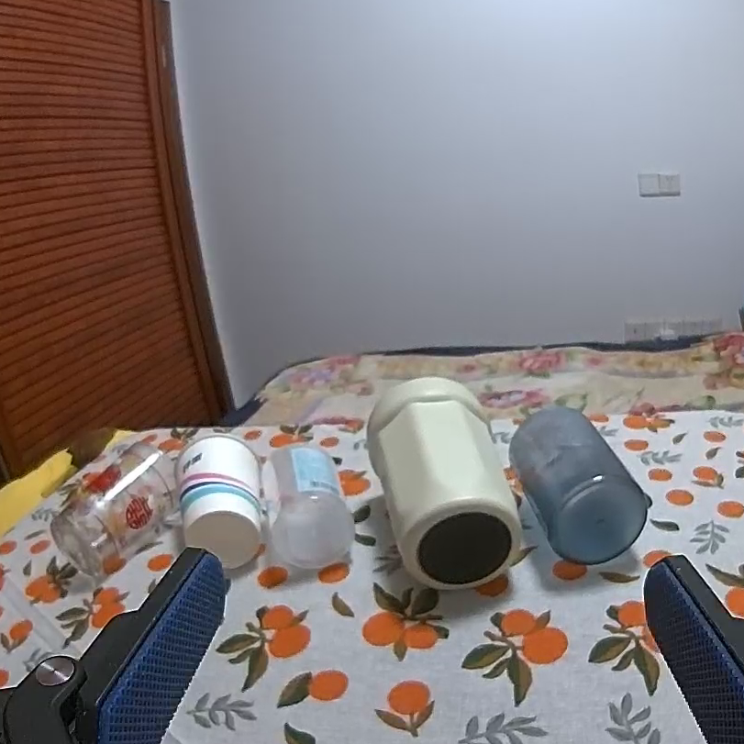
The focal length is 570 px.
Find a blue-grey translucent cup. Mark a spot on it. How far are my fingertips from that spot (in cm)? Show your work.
Where the fingertips would meet: at (438, 554), depth ≈ 12.9 cm
Blue-grey translucent cup: at (584, 496), depth ≈ 30.9 cm
Ahead = object depth - fingertip depth = 30.9 - 12.9 = 18.0 cm
Right of the fingertips ≈ 8.4 cm
Down from the fingertips ≈ 1.9 cm
Total distance = sqrt(ahead^2 + right^2 + down^2) = sqrt(18.0^2 + 8.4^2 + 1.9^2) = 20.0 cm
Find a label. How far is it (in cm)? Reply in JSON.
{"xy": [314, 471], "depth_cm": 36.8}
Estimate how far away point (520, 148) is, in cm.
204.6
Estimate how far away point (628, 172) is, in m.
2.017
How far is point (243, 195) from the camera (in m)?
2.256
